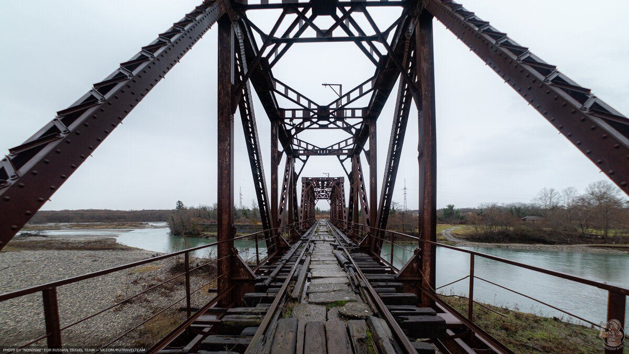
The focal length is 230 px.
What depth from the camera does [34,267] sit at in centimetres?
2370

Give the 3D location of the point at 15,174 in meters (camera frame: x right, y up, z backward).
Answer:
(-1.97, 0.02, -1.50)

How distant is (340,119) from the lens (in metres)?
9.02

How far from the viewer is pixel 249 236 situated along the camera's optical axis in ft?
16.0

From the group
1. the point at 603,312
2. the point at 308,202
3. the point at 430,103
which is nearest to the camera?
the point at 430,103

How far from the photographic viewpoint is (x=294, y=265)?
4.97 meters

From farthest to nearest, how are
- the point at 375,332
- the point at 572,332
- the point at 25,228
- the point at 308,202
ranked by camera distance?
the point at 25,228, the point at 308,202, the point at 572,332, the point at 375,332

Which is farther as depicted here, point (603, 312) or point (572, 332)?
point (603, 312)

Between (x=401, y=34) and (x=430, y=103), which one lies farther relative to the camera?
(x=401, y=34)

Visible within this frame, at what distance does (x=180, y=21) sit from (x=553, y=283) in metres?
23.9

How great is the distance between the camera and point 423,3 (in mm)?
4109

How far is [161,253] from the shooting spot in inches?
1076

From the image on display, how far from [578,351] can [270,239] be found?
11057mm

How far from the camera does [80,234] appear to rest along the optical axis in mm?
55281

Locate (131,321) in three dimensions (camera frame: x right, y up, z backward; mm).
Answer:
(-9975, -7877, -12375)

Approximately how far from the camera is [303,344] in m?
2.24

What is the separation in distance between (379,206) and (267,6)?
18.6 feet

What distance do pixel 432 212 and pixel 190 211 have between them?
6071cm

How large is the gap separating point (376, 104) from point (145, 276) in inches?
845

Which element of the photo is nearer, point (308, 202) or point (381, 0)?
point (381, 0)

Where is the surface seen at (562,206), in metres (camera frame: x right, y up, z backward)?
(36.00, -4.27, -33.03)

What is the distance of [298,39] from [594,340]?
14582 mm

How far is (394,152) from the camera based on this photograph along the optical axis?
570 cm
